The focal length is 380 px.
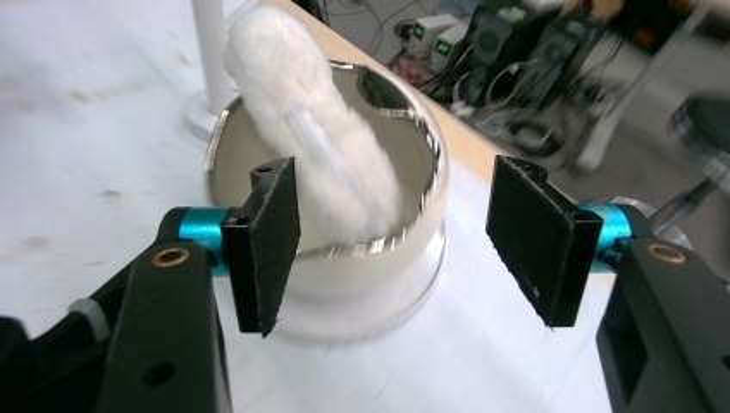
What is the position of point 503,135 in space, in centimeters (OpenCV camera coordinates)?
(55.3, -28.2, 148.6)

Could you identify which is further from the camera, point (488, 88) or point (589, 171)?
point (488, 88)

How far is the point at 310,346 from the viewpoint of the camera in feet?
0.726

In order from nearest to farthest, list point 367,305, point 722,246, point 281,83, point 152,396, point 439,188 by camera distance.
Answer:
point 152,396, point 281,83, point 439,188, point 367,305, point 722,246

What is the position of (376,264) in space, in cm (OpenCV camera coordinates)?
(0.5, 2.7, 17.3)

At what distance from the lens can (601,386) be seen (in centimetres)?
23.5

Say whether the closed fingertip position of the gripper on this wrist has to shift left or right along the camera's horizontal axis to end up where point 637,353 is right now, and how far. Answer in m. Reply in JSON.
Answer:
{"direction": "right", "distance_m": 0.040}

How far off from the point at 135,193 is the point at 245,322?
237mm

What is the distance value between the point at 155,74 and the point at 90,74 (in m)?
0.055

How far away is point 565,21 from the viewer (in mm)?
1417

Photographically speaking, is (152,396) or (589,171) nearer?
(152,396)

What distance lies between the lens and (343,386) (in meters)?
0.211

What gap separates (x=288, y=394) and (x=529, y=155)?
1.432m

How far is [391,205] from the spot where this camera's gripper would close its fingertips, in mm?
57

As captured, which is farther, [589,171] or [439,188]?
[589,171]

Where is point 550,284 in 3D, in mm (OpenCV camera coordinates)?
(41, 17, 81)

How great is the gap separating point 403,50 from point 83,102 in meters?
1.604

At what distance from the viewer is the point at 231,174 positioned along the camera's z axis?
0.684 feet

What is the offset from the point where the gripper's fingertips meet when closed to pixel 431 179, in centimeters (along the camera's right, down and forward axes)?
(2.3, -1.9, 6.7)

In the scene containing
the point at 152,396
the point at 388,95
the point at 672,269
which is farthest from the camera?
the point at 388,95

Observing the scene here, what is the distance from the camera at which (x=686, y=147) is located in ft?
2.406

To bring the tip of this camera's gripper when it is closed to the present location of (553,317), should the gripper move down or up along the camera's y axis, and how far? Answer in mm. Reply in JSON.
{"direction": "down", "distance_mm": 18}

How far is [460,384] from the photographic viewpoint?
0.222m

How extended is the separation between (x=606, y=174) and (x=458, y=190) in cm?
139.8

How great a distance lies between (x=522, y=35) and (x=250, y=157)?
56.85 inches

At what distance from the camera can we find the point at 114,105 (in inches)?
12.69

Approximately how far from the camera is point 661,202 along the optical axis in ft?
4.509
